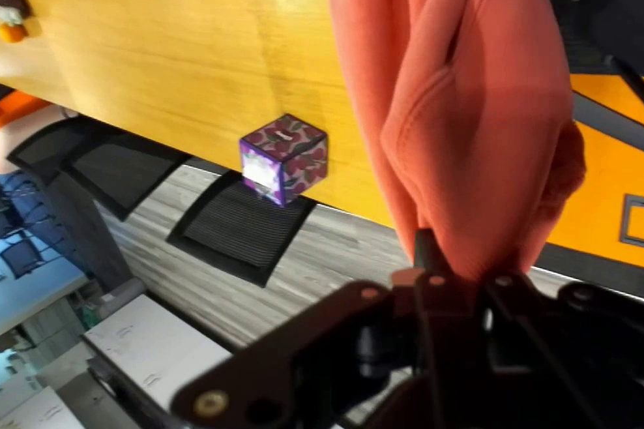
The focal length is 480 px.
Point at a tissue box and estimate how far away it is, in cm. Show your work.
Location: (285, 147)
Edge pixels: (246, 184), (321, 130)
Apparent span = sqrt((321 - 246)^2 + (184 - 130)^2) = 92 px
Real span ≈ 18.7 cm
Distance from the camera = focal length * real span / apparent span = 480 * 18.7 / 92 = 97.6 cm
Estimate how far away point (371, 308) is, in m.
0.114
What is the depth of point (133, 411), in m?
4.484
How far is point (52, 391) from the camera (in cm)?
474.0
